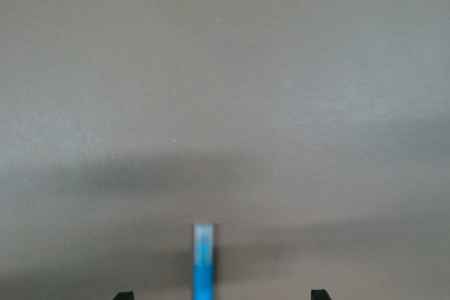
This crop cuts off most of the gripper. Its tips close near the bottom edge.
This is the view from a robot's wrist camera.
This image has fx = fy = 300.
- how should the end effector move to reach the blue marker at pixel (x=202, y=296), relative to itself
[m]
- It needs 0.023 m to the left, 0.043 m down and 0.083 m forward.
